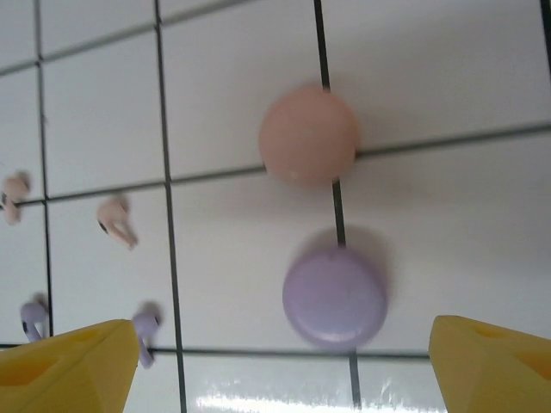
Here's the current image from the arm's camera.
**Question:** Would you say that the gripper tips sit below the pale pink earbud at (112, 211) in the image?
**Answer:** yes

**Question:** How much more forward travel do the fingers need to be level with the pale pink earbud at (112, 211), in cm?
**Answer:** 12.2

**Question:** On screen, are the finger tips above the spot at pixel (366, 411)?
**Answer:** yes

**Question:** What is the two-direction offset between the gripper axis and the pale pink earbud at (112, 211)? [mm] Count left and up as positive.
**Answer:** +105, -23

